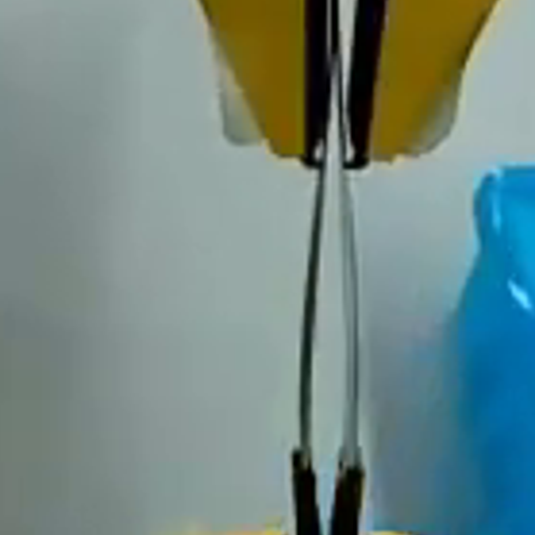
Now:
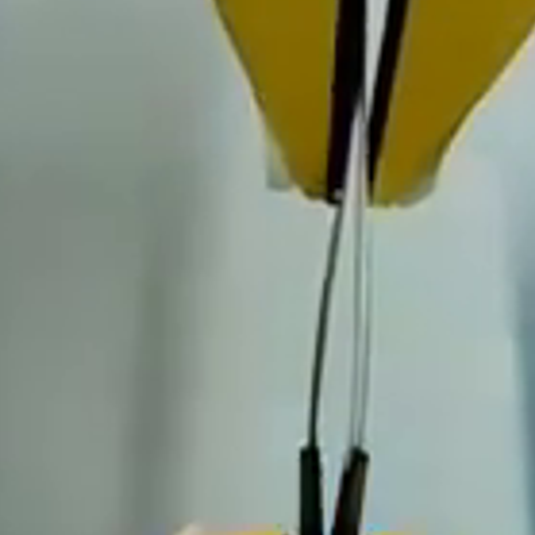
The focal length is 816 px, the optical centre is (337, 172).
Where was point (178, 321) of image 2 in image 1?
[52, 403]
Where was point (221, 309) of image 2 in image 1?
[90, 391]
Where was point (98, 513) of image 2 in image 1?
out of view
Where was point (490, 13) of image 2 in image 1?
moved
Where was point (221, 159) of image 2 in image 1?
[91, 252]
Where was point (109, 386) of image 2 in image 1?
out of view
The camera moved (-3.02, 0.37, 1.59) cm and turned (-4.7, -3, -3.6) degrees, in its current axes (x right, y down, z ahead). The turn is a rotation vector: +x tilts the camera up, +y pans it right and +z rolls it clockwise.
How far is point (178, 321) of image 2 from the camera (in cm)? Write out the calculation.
Match in image 1: (52, 403)
Lens distortion: too large to triangulate
Depth ≈ 19.9 cm
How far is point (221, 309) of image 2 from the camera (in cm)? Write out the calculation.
Match in image 1: (90, 391)
Lens distortion: too large to triangulate
Depth ≈ 20.2 cm
